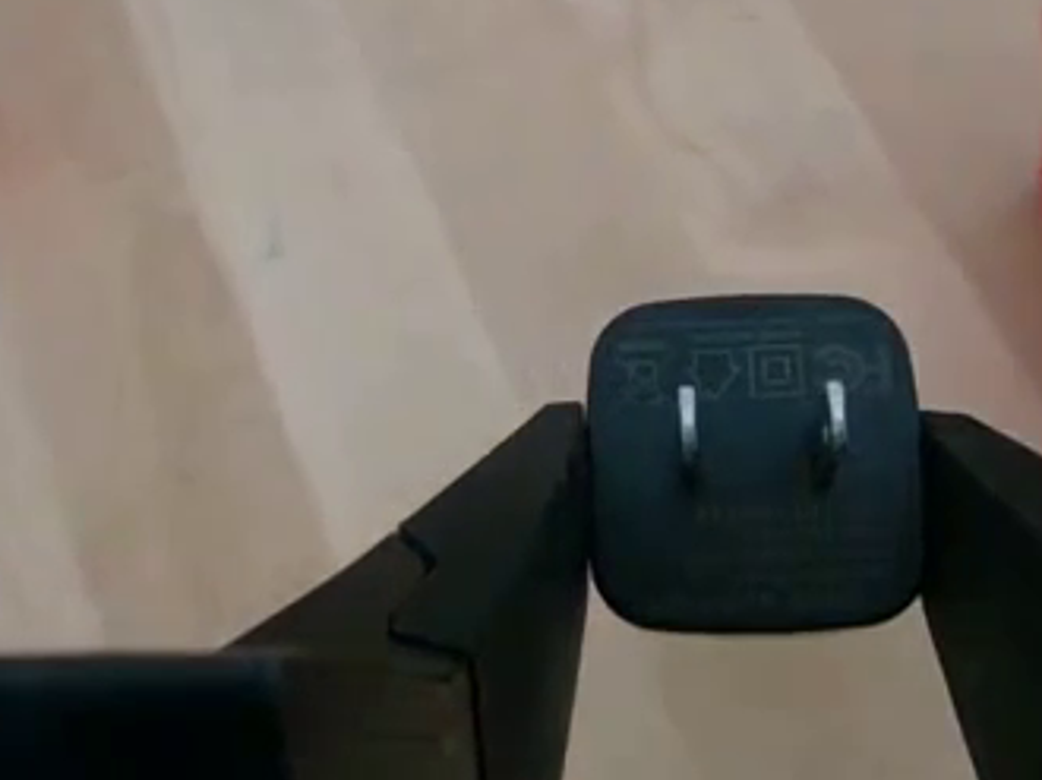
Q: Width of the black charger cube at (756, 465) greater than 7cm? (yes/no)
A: no
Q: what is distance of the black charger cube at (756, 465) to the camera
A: The camera is 9.0cm from the black charger cube at (756, 465).
